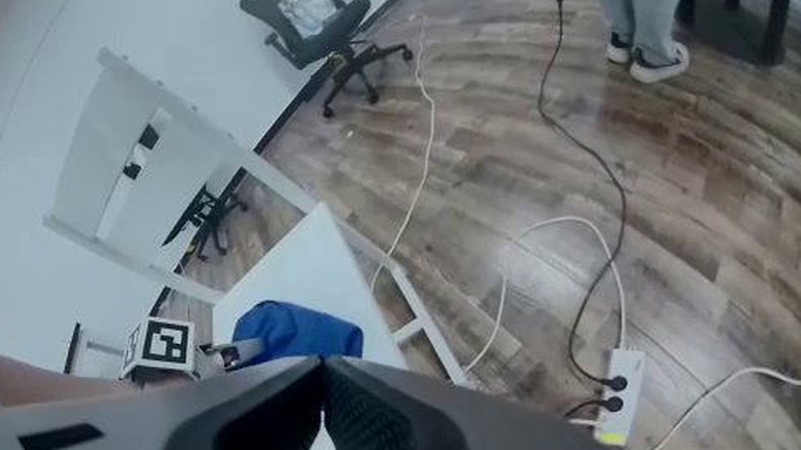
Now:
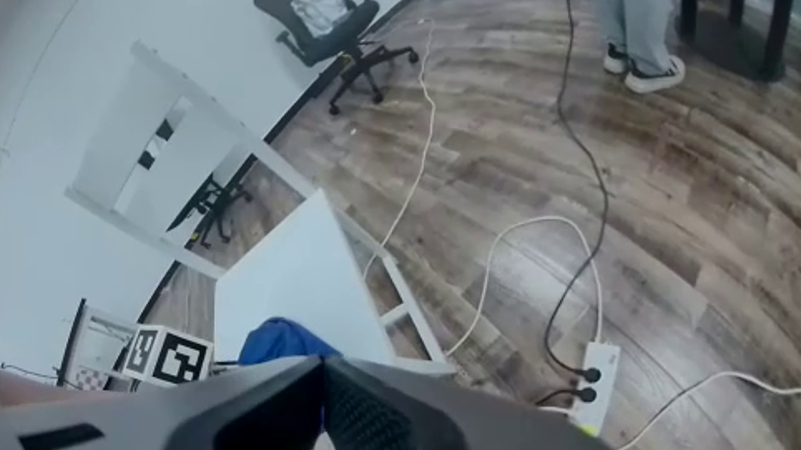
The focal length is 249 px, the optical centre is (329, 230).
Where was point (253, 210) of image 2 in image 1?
[249, 219]
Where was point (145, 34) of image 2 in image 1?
[130, 43]
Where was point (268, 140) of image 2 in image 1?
[259, 148]
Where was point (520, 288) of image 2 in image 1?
[540, 295]
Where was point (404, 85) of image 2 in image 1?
[400, 84]
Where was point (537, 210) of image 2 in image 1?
[552, 210]
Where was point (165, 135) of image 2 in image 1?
[149, 143]
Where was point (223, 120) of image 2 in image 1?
[208, 130]
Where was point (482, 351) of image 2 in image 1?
[503, 364]
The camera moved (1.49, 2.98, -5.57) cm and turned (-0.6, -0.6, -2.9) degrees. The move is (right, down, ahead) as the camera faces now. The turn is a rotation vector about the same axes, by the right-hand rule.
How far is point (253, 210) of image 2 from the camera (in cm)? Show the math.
Same point in image 1: (249, 219)
Lens distortion: small
Without the rotation = (249, 219) rotated by (0.6, 0.6, 2.9) degrees = (253, 212)
Shift in y = 212 - 210 = 2 px, too small to triangulate
Estimated depth ≈ 178.5 cm
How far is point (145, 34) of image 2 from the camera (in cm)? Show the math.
Same point in image 1: (130, 43)
Lens distortion: too large to triangulate
Estimated depth ≈ 138.2 cm
